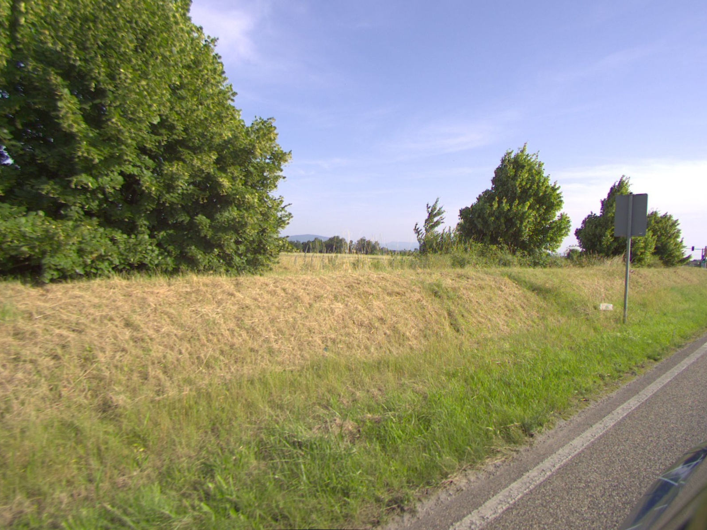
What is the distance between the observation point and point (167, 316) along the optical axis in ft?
14.2

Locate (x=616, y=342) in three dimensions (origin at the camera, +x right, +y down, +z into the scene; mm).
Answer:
(4388, 1250, 7751)

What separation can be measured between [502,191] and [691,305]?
6845mm

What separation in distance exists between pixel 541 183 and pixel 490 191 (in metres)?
1.88

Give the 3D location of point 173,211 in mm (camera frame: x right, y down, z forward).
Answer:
(-2386, -676, 5635)

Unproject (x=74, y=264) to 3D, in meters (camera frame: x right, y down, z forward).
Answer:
(-2.95, 0.00, 4.43)

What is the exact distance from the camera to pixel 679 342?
8.57 metres

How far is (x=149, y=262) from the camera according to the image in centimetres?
539

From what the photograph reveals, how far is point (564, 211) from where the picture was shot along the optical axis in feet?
57.4

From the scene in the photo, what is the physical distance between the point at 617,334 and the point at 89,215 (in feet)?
29.0

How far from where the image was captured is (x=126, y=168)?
5242 millimetres

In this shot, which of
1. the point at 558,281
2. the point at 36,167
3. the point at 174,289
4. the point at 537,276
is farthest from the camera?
the point at 537,276

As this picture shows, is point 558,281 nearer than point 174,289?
No

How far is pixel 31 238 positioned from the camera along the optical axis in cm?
407

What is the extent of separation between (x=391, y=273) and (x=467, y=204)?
412 inches

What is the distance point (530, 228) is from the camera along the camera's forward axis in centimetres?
1661

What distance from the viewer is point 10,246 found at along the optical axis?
4.10m

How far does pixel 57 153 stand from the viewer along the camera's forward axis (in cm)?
482

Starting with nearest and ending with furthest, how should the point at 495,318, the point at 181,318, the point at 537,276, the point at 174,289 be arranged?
1. the point at 181,318
2. the point at 174,289
3. the point at 495,318
4. the point at 537,276

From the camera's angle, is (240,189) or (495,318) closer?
(240,189)

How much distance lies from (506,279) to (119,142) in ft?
26.3

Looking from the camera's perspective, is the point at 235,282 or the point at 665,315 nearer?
the point at 235,282

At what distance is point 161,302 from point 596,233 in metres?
30.7
